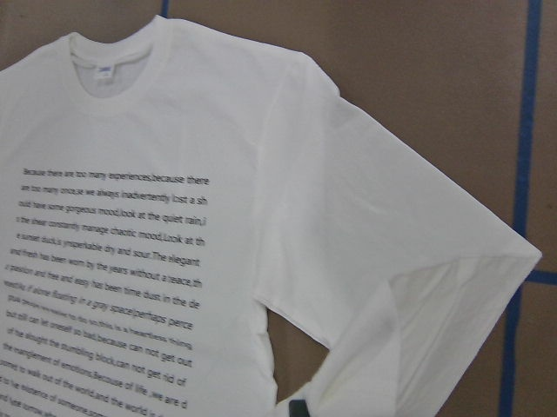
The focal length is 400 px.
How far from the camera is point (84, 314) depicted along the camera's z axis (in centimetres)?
49.8

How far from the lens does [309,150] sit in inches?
16.18

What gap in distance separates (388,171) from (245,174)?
0.488 ft

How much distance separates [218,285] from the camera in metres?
0.432

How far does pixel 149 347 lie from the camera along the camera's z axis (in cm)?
45.7

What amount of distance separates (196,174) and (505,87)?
31.8cm

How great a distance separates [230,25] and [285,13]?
0.228ft

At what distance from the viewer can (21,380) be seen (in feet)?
1.744

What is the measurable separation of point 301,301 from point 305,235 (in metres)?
0.066

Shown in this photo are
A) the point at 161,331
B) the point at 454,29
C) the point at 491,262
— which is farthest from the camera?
the point at 161,331

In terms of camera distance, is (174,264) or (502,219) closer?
(502,219)

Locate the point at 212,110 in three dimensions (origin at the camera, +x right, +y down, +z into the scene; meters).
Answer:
(-0.076, -0.110, 0.459)

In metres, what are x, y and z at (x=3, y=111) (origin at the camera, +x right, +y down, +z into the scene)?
(-0.416, -0.145, 0.604)

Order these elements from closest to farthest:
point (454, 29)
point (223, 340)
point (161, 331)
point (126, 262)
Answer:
point (454, 29), point (223, 340), point (161, 331), point (126, 262)

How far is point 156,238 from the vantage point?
47.1 cm

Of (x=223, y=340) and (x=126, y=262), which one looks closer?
(x=223, y=340)

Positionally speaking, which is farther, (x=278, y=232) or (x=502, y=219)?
(x=278, y=232)

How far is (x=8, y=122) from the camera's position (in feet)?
1.963

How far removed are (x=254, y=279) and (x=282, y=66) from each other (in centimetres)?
22.7

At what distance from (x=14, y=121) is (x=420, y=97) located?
0.568 meters

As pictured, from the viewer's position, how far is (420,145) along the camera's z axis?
0.370 meters

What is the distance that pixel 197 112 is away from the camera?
18.41 inches

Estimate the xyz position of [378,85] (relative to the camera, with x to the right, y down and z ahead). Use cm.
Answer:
(9.6, -11.9, 39.1)
